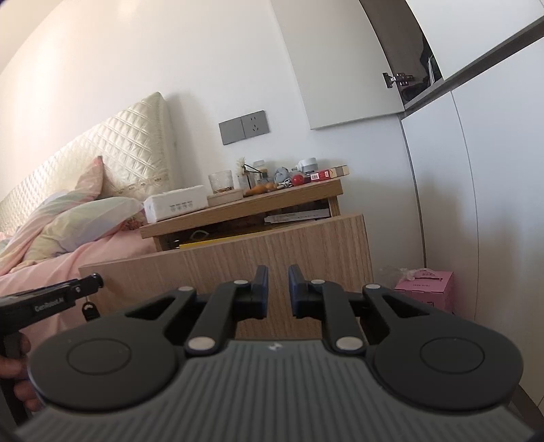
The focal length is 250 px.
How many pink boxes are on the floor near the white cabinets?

There is one pink box on the floor there.

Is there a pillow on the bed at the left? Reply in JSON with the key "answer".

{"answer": "yes"}

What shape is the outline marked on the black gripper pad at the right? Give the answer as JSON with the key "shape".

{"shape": "oval"}

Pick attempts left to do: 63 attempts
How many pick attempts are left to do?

There are 63 attempts left to do.

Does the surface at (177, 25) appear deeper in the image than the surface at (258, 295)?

yes

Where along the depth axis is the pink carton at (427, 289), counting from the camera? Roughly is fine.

57 cm

